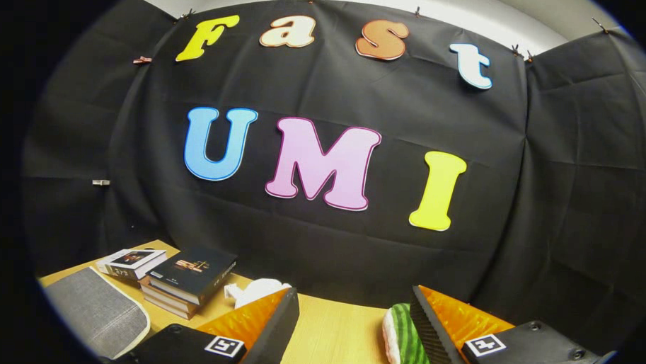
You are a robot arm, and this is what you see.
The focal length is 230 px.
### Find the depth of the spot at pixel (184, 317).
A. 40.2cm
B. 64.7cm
A

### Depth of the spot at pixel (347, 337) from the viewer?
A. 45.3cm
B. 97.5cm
A

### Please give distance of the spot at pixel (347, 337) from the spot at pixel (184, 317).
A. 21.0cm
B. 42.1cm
B

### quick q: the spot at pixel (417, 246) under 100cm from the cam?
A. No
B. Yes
B

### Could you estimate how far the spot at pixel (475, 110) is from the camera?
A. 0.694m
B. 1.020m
A

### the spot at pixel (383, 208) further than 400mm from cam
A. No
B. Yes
B

